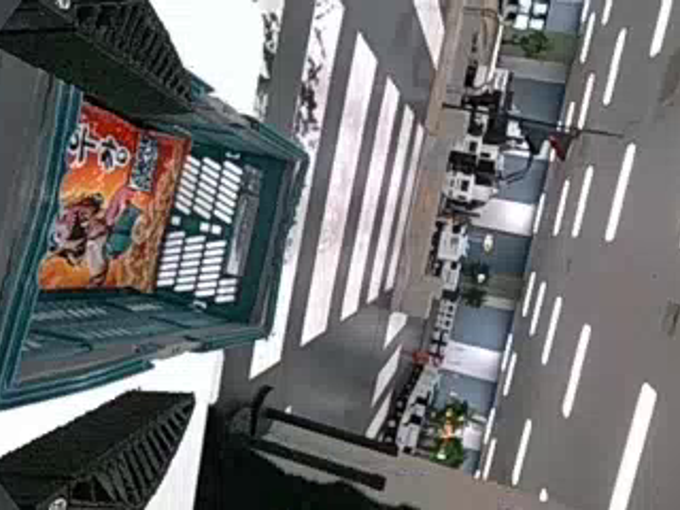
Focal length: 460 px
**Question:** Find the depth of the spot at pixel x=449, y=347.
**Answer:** Close to 579 inches.

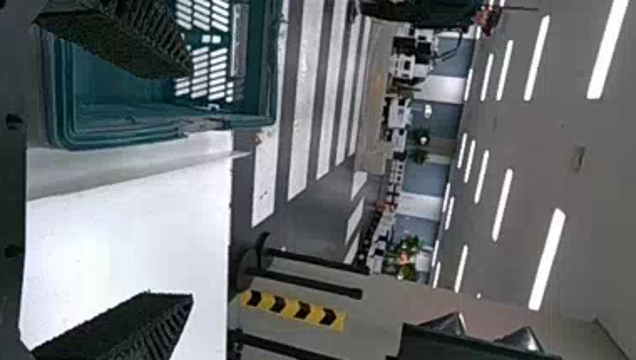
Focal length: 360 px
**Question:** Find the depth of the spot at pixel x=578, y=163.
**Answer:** Close to 139 inches.

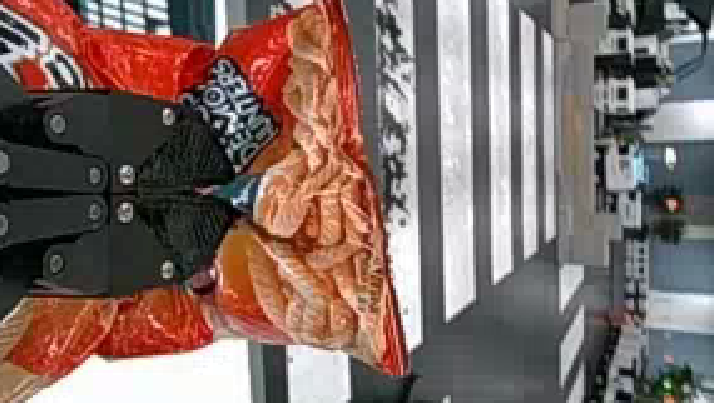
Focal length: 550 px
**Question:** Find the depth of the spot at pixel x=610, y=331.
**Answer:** Close to 446 inches.

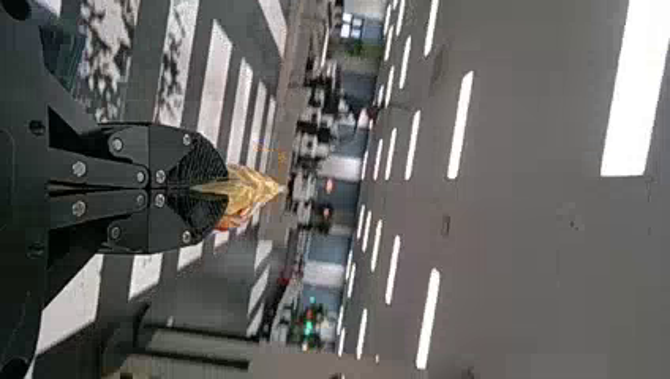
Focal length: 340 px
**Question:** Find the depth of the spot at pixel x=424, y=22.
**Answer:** Close to 286 inches.

